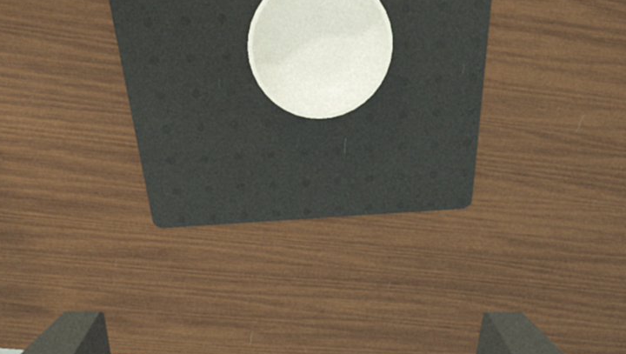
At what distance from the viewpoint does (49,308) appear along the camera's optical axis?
477 millimetres

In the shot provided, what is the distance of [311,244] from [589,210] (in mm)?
266

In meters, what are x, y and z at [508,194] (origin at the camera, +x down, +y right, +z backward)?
(0.016, 0.181, -0.456)

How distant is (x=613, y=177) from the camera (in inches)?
17.93

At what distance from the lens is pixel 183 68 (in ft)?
1.28

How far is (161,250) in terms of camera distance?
458mm

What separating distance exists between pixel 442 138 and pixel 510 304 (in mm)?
205

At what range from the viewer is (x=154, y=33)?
1.243 feet

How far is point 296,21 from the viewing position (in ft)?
1.24

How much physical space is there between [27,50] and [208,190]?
0.18 m

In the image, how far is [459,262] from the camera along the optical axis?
1.584 ft

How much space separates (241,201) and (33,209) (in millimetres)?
186

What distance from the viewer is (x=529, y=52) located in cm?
40.4

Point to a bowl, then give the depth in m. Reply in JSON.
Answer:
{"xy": [320, 43], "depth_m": 0.386}

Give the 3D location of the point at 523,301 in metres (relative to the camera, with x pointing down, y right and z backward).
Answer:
(0.128, 0.217, -0.507)
